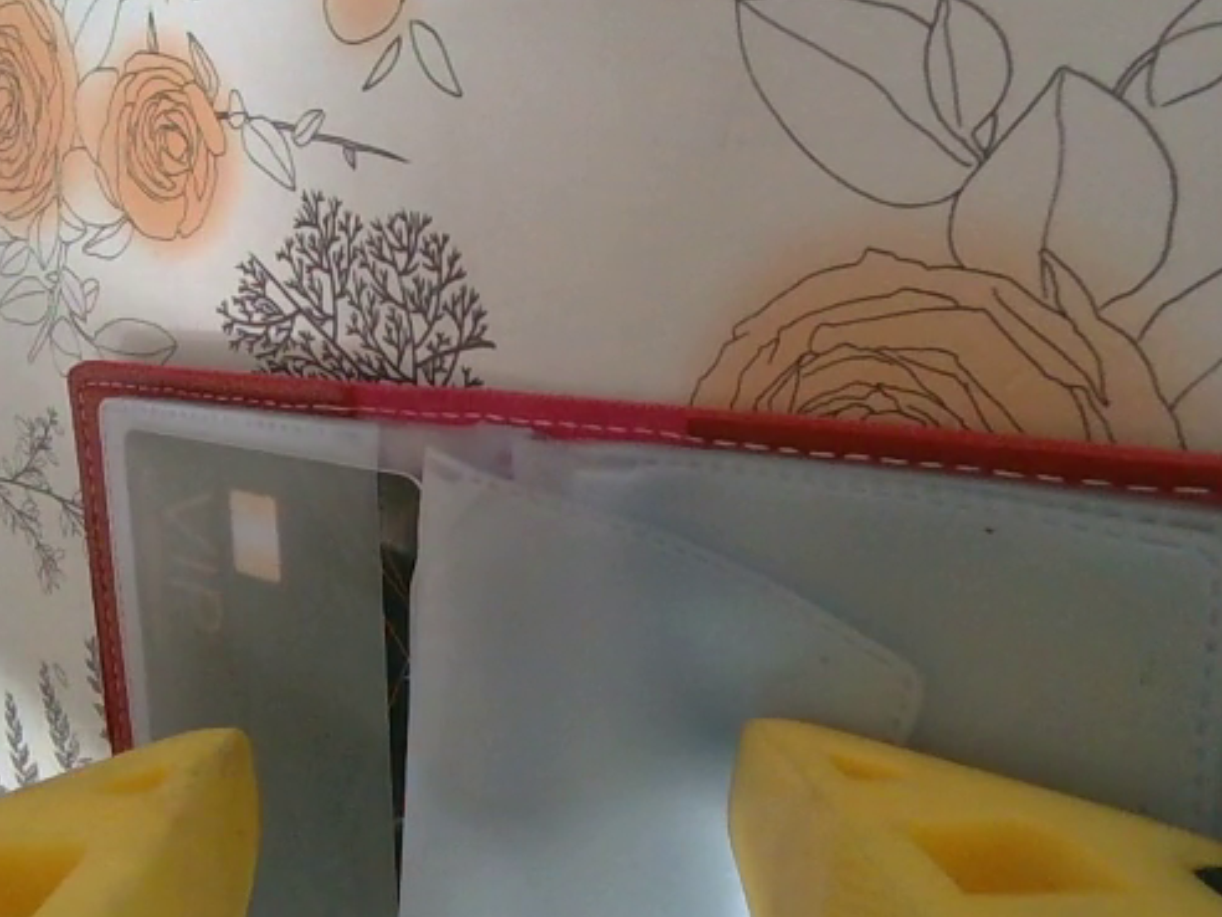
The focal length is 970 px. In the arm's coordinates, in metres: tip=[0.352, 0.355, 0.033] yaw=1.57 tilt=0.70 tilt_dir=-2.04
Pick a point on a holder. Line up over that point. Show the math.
Holder: pixel (681, 433)
Where the gripper would land: (560, 726)
Offset right in the image ≈ 0.011 m
Offset up in the image ≈ 0.032 m
Image right, in the arm's axes = (cos(yaw), sin(yaw)) = (cos(1.57), sin(1.57)) = (0.001, 1.000)
Image up, in the arm's axes = (-sin(yaw), cos(yaw)) = (-1.000, 0.001)
Move = offset right * image right + offset up * image up = 0.011 * (0.001, 1.000) + 0.032 * (-1.000, 0.001) = (-0.032, 0.011) m
New position = tip + move = (0.352, 0.355) + (-0.032, 0.011) = (0.320, 0.366) m
Length of the move = sqrt((-0.032)^2 + 0.011^2) = 0.034 m
Lined up before the move (within 0.02 m)? 0.034 >= 0.02, so no
